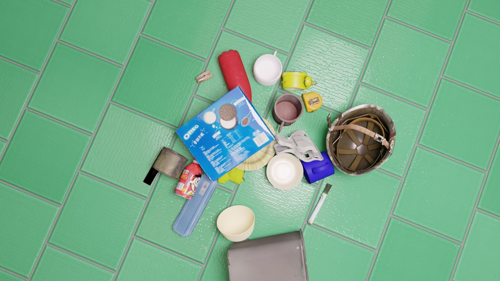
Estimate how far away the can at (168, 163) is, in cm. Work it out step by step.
Opposite edges: (157, 156), (183, 169)
Physical size: about 9.1 cm
Size in the image = sqrt((183 - 157)^2 + (169 - 156)^2) = 29 px
Focal length: about 360 px
Depth = focal length * physical size / size in the image = 360 * 9.1 / 29 = 113.0 cm
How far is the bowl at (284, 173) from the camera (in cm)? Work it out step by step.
Opposite edges: (265, 171), (303, 171)
Physical size: about 12.0 cm
Size in the image = 303 - 265 = 38 px
Depth = focal length * physical size / size in the image = 360 * 12.0 / 38 = 113.7 cm
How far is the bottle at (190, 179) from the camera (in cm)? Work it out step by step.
Opposite edges: (196, 161), (181, 196)
Physical size: about 12.3 cm
Size in the image = sqrt((196 - 181)^2 + (196 - 161)^2) = 38 px
Depth = focal length * physical size / size in the image = 360 * 12.3 / 38 = 116.5 cm
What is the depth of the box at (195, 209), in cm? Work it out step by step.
Opposite edges: (210, 178), (179, 234)
Physical size: about 20.7 cm
Size in the image = sqrt((210 - 179)^2 + (234 - 178)^2) = 64 px
Depth = focal length * physical size / size in the image = 360 * 20.7 / 64 = 116.4 cm
